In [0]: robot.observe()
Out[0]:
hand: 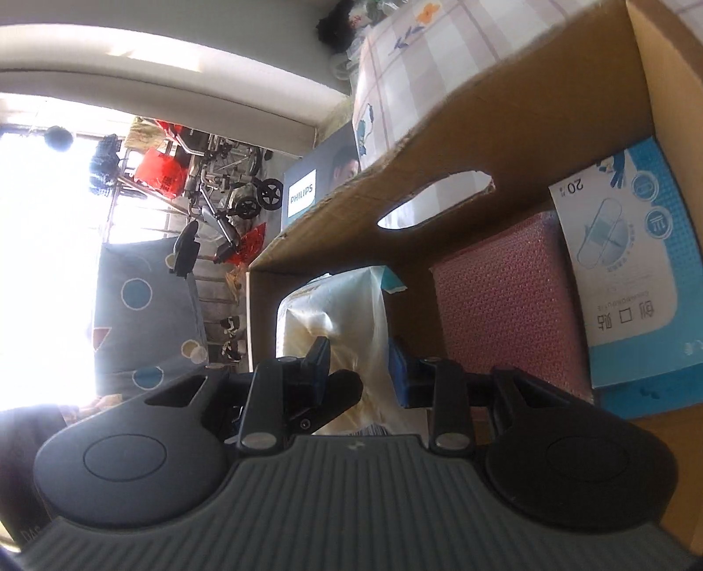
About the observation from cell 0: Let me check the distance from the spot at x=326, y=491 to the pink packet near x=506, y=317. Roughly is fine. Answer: The distance is about 7in.
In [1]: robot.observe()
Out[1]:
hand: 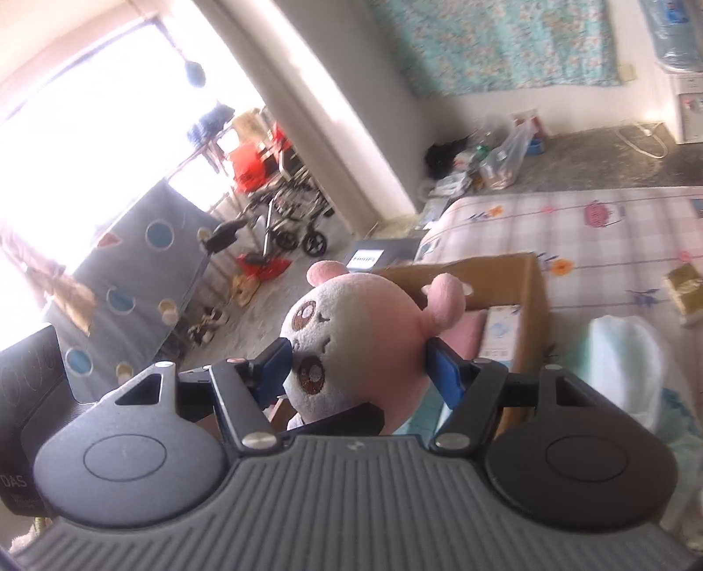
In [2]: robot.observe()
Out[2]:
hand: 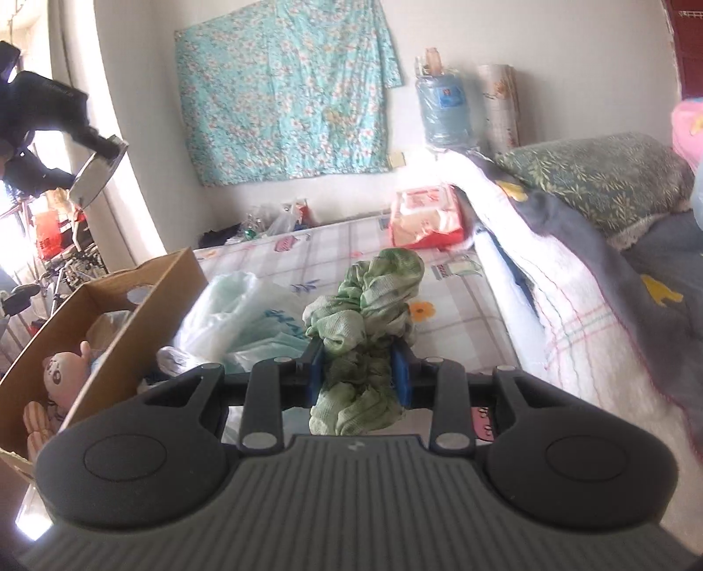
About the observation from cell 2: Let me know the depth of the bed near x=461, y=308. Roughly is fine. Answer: The depth is 14in.
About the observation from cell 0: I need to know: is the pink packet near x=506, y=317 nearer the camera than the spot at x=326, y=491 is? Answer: No
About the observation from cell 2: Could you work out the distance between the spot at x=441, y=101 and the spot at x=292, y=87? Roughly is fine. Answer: I'd say 34in.
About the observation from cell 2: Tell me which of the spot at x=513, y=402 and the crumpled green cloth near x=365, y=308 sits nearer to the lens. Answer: The spot at x=513, y=402, it seems.
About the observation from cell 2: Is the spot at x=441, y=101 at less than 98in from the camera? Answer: Yes
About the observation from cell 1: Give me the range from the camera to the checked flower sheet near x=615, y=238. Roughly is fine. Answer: Approximately 16in.
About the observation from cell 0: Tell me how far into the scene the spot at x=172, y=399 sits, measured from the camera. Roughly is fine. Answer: I'd say 3in.
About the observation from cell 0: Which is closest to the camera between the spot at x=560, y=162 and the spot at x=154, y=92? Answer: The spot at x=560, y=162 sits closer.
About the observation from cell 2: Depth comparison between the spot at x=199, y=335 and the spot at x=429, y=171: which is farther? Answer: Probably the spot at x=429, y=171.
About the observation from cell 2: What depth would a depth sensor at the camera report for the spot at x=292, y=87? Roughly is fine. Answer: 66in or so.
